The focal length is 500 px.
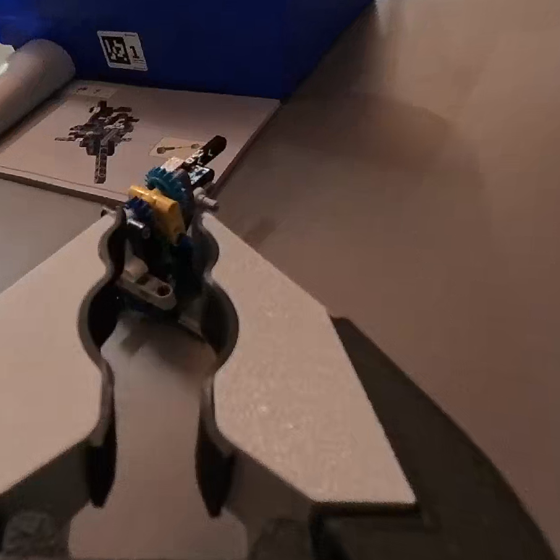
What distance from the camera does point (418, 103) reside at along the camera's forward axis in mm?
332

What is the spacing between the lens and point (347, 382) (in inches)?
3.37

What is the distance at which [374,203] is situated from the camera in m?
0.27

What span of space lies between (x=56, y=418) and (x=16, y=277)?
0.21 metres

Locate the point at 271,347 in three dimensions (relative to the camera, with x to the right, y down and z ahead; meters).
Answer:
(-0.002, 0.012, 0.089)

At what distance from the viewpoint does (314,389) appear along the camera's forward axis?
0.08 metres

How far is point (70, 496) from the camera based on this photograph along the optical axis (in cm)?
6.6

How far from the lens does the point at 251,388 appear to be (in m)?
0.08

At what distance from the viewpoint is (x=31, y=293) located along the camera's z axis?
9.0 centimetres

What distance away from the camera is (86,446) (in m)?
0.07

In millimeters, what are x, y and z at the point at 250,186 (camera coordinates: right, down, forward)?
(-19, -53, 286)

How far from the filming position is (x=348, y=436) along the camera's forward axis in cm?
7.7

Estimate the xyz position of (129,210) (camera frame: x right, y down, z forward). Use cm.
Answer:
(-6.2, -2.8, 19.4)
